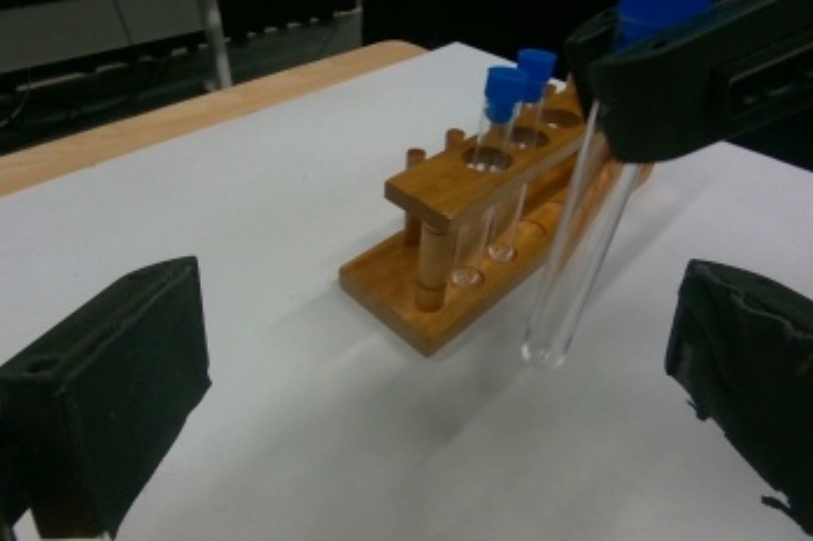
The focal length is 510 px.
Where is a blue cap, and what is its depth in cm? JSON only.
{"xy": [506, 80], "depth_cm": 20.1}
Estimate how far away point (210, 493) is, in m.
0.197
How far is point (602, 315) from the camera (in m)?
0.272
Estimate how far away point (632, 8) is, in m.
0.101
